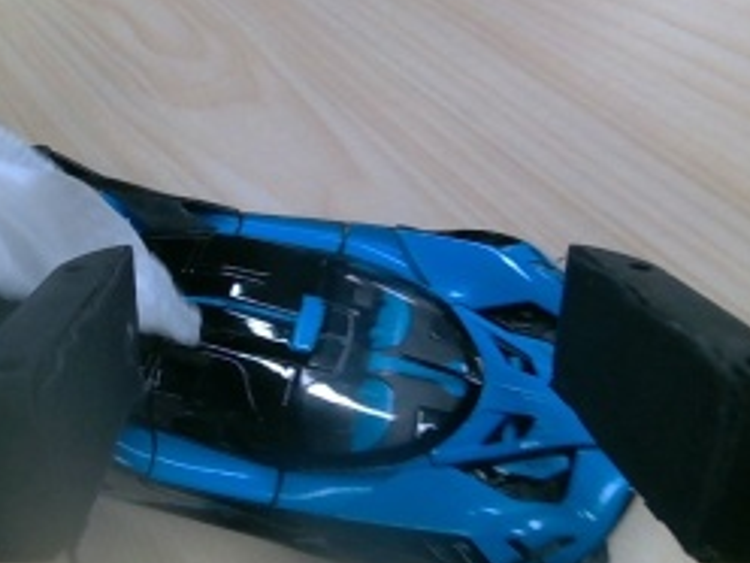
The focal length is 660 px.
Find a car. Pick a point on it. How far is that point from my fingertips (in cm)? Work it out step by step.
Where the fingertips would meet: pixel (341, 285), depth ≈ 11.2 cm
Car: pixel (358, 422), depth ≈ 11.7 cm
Ahead = object depth - fingertip depth = 11.7 - 11.2 = 0.5 cm
Right of the fingertips ≈ 0.3 cm
Down from the fingertips ≈ 2.5 cm
Distance = √(ahead² + right² + down²) = √(0.5² + 0.3² + 2.5²) = 2.6 cm
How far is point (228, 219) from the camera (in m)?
0.15
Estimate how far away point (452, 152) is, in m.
0.18
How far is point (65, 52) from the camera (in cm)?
23.5
